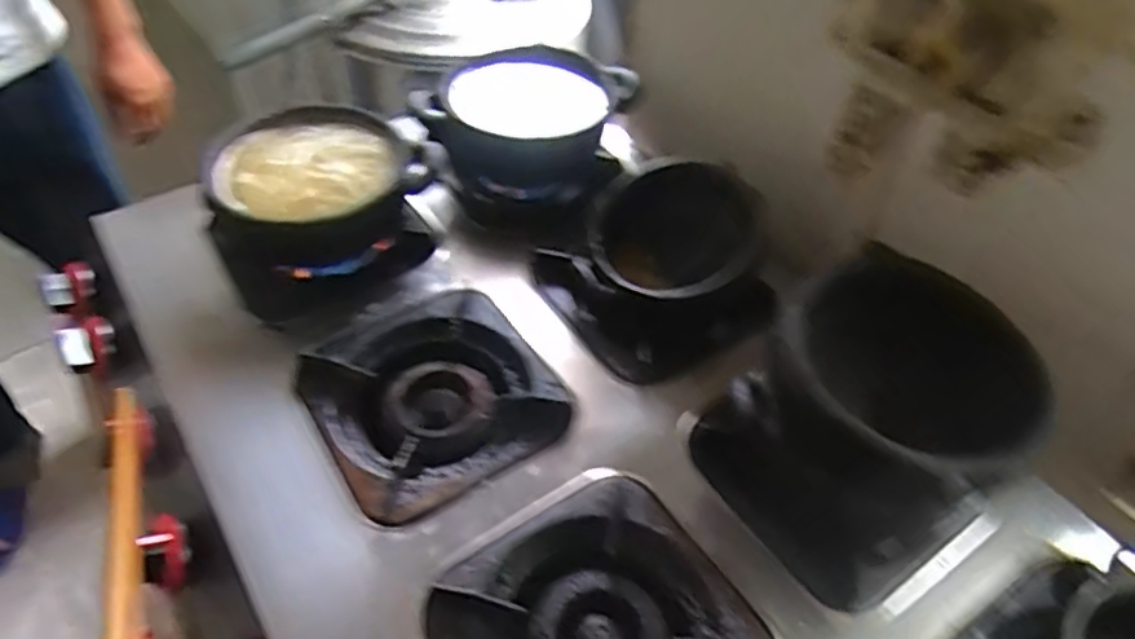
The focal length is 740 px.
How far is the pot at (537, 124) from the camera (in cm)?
77.3
